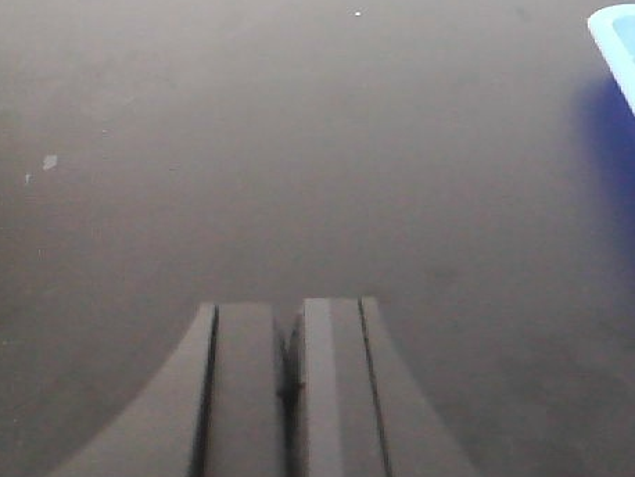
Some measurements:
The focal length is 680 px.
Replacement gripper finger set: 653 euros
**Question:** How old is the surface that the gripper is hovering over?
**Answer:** I can't tell its age from the photo.

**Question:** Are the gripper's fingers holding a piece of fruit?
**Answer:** No, there is no fruit between the fingers.

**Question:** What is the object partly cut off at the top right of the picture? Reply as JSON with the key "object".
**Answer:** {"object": "blue plastic container"}

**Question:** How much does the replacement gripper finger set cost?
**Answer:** 653 euros

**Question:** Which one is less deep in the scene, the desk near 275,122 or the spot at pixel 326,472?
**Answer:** The spot at pixel 326,472.

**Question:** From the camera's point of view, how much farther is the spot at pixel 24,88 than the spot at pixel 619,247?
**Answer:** Approximately 13.3 centimetres.

